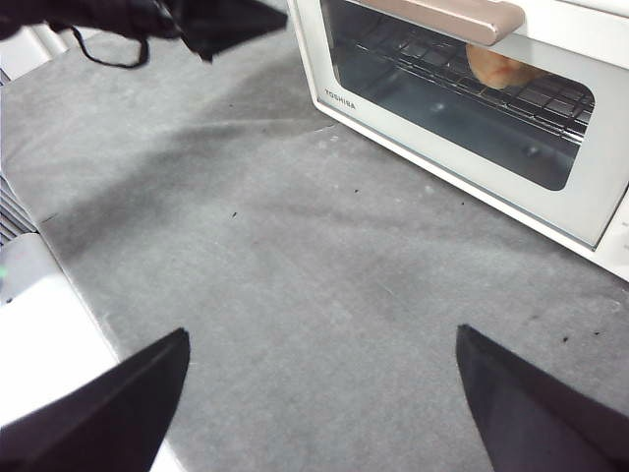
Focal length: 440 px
Query: Could the gripper sweep through the whole left half of the photo and hit the oven at 507,120?
Result: No
Query: Were the photo reflected across its horizontal midline, where would the oven at 507,120 end up, right or left?
Result: Right
Query: If the gripper pulled the handle at 484,22 sideways toward itself, which way would the handle at 484,22 slide, right or left, from the camera's view?
Result: Left
